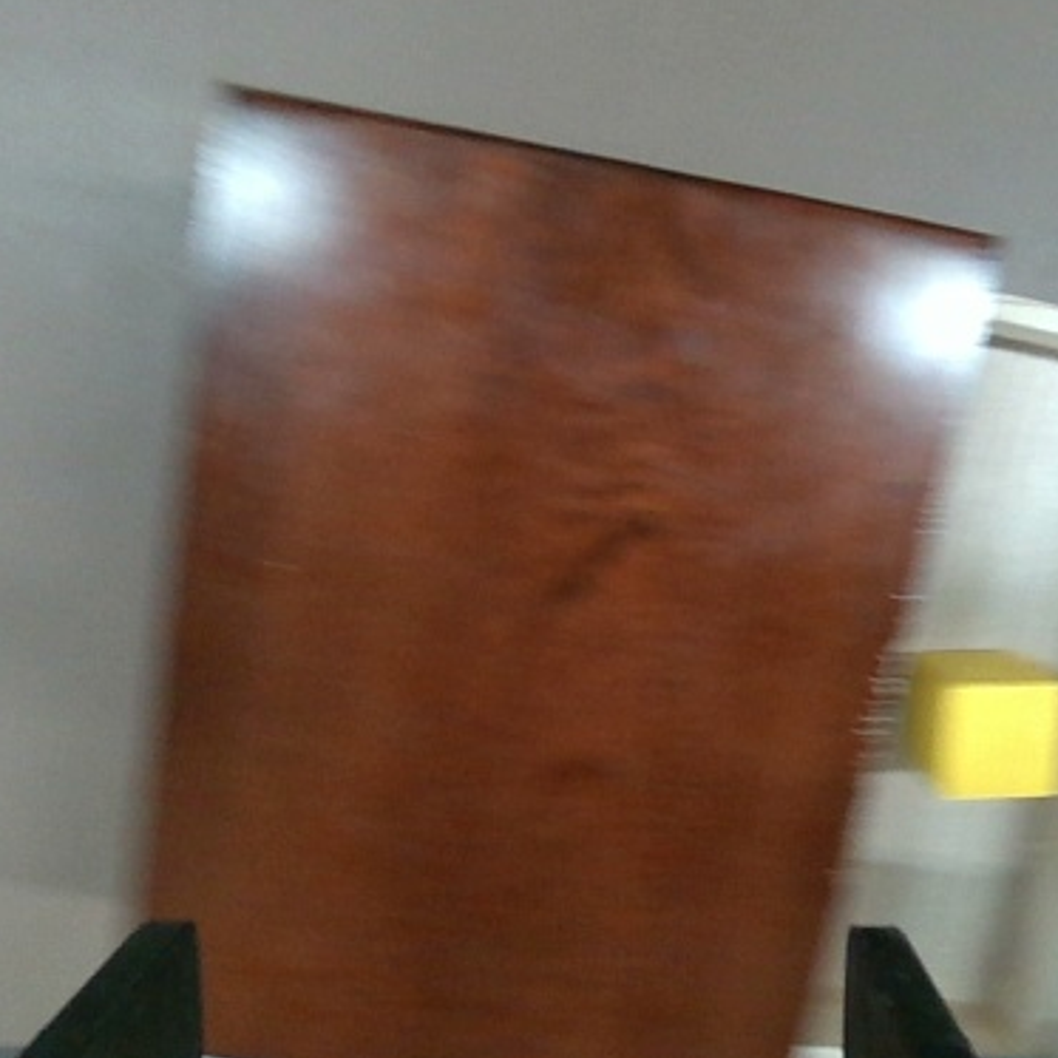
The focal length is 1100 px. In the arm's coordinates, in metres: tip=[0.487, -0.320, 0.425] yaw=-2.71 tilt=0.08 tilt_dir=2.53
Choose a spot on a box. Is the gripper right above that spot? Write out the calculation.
Box: pixel (529, 614)
Spot straight below the gripper: (535, 650)
Offset right in the picture ≈ -0.003 m
Offset up in the picture ≈ 0.013 m
Picture right, in the arm's axes = (cos(yaw), sin(yaw)) = (cos(-2.71), sin(-2.71)) = (-0.908, -0.418)
Picture up, in the arm's axes = (-sin(yaw), cos(yaw)) = (0.418, -0.908)
Move = offset right × picture right + offset up × picture up = -0.003 × (-0.908, -0.418) + 0.013 × (0.418, -0.908) = (0.008, -0.011) m
Target = tip + move = (0.487, -0.320) + (0.008, -0.011) = (0.495, -0.331) m
Length of the move = √(0.008² + (-0.011)²) = 0.014 m
Lined up (within 0.02 m)? 0.014 < 0.02, so yes
